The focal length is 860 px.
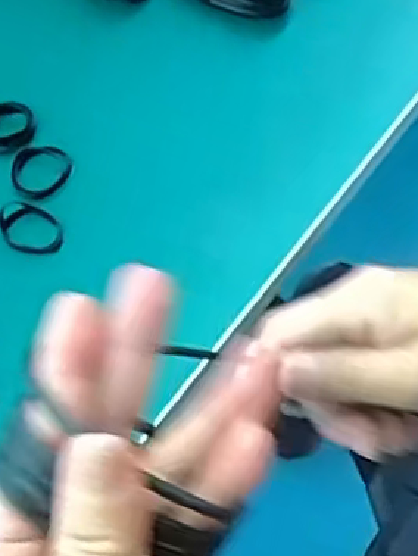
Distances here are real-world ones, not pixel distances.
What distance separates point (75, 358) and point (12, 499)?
0.039m

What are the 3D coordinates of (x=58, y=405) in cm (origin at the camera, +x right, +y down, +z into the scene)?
(-3.9, 3.3, 22.2)

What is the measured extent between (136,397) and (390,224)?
1.066 metres

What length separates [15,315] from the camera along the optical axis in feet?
1.277

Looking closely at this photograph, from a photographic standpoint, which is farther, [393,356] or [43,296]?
[43,296]

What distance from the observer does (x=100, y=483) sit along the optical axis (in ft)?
0.661

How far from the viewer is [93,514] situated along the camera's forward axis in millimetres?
202

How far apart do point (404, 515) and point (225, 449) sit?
246 millimetres

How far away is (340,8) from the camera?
1.510 ft

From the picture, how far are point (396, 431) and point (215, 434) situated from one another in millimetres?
137

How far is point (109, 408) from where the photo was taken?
230 millimetres

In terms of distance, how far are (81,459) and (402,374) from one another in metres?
0.145

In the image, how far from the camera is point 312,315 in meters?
0.322

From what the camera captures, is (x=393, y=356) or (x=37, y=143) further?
(x=37, y=143)

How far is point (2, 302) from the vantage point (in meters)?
0.392

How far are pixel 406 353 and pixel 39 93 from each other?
238 millimetres

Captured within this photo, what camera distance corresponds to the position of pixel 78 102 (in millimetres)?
440

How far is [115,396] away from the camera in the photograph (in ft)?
0.758

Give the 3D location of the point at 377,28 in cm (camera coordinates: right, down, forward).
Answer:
(9.1, -13.4, 46.2)

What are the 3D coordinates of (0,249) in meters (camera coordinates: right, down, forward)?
(-0.096, -0.013, 0.401)

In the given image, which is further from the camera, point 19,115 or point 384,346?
point 19,115
